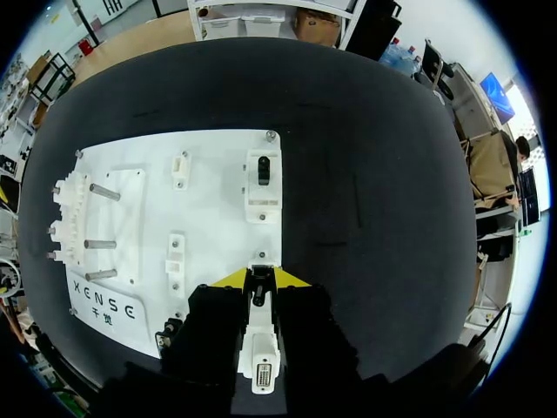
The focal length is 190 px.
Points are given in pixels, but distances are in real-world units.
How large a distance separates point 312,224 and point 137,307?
0.658 feet

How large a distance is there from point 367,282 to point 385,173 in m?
0.125

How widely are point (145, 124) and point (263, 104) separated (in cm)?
14.8

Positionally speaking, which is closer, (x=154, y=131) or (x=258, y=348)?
(x=258, y=348)

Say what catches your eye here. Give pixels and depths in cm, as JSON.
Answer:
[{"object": "white block", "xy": [263, 198], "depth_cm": 14.1}]

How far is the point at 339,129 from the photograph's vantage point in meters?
0.191

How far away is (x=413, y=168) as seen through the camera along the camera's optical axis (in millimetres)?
191

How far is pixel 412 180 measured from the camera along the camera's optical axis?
0.186 meters

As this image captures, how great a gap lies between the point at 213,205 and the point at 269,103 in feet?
0.433

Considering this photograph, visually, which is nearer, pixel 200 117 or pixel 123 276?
pixel 123 276

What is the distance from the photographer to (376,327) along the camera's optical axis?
0.148 m

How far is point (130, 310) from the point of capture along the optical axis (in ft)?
0.422

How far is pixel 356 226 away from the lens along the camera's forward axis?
16.9cm

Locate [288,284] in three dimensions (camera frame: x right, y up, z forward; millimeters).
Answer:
(10, -38, 80)

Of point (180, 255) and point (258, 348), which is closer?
point (258, 348)

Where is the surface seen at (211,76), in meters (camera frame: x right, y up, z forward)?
(-0.076, 0.171, 0.196)

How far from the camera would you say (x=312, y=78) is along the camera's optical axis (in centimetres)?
20.6

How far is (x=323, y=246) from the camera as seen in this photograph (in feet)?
0.535
